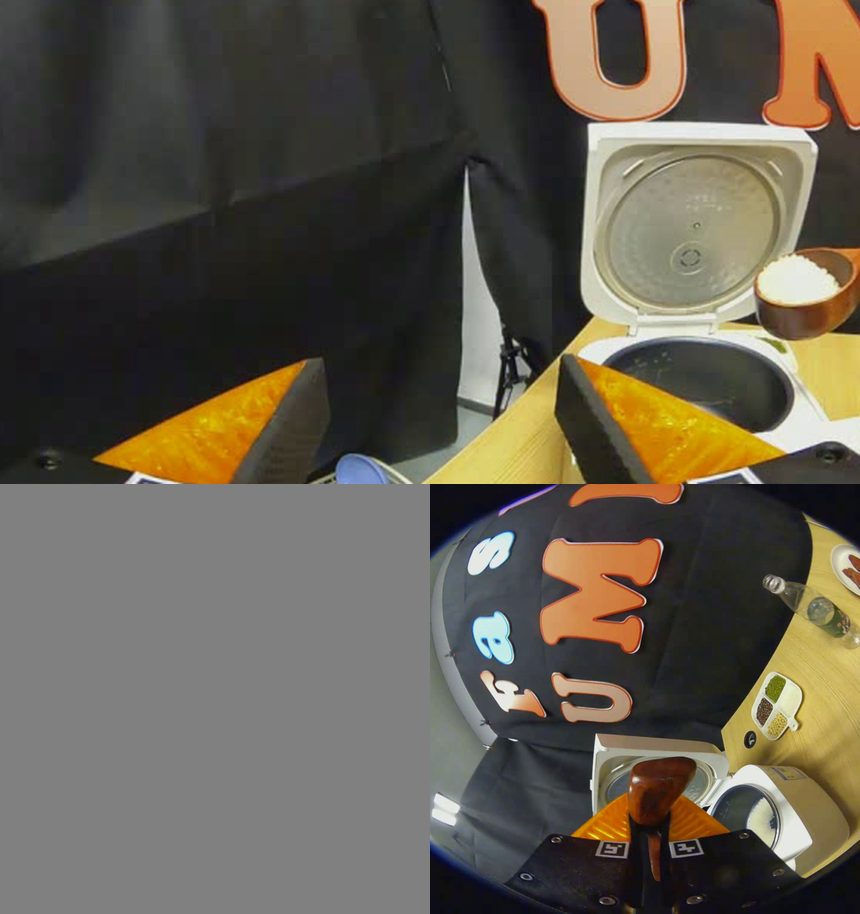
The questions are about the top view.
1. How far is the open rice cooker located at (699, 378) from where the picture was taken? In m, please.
0.497 m
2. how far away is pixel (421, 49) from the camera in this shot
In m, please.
0.973 m
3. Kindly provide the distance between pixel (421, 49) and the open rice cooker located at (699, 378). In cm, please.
88.3 cm
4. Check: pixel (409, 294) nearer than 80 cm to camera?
No
